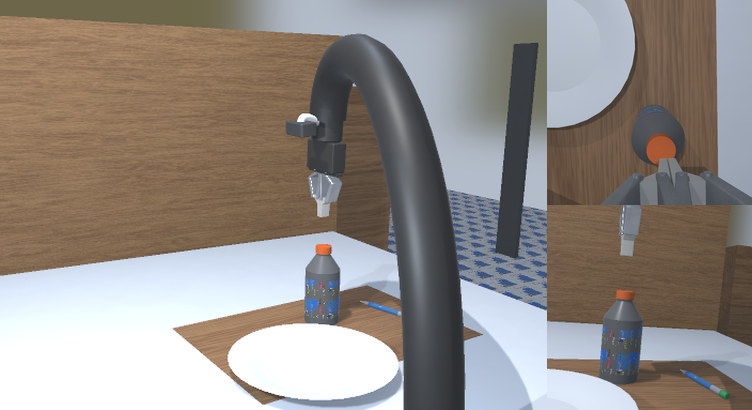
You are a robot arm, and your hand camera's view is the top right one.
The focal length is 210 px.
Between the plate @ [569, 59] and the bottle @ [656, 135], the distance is 21.3cm.
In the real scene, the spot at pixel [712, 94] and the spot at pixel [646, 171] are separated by 17.5cm, point to point.
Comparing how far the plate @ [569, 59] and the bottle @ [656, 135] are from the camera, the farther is the plate.
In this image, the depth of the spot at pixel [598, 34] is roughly 34.0cm.
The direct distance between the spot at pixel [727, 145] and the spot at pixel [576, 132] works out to 26.2cm.
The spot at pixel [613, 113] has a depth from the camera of 35.6cm.
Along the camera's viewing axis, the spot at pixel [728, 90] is 35.8cm out.
